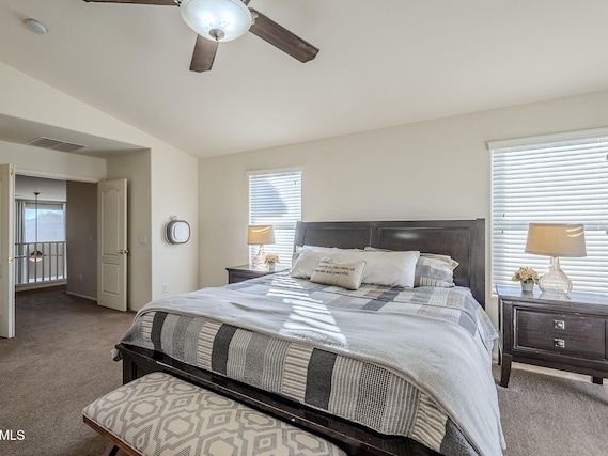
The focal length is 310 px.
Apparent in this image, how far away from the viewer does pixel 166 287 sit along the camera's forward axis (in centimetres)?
455

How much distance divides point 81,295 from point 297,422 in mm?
5980

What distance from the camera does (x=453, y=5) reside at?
202 cm

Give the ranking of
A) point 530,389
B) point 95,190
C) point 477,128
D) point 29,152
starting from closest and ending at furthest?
point 530,389
point 477,128
point 29,152
point 95,190

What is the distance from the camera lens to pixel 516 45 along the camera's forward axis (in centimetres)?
230

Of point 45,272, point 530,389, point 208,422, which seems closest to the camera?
point 208,422

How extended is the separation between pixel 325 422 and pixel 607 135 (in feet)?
10.5

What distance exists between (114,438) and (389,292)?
1905mm

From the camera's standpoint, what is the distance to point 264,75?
9.35 ft

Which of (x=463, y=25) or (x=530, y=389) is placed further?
(x=530, y=389)

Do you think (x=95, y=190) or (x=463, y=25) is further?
(x=95, y=190)

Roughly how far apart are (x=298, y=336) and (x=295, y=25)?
2.15 m

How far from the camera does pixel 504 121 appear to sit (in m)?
3.04

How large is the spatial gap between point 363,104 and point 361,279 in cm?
174

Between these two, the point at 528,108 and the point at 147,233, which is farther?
the point at 147,233

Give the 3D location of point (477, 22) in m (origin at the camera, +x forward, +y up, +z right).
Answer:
(2.14, 1.36, 1.14)

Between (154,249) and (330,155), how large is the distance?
2806mm

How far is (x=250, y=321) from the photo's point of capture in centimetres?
156

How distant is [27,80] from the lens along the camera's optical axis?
10.3ft

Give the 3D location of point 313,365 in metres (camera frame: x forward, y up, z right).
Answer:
(1.27, -0.56, 0.04)

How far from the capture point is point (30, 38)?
8.60 ft

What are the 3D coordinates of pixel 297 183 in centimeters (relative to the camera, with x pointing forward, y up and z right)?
(415, 60, -9)

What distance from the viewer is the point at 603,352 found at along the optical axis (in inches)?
89.1
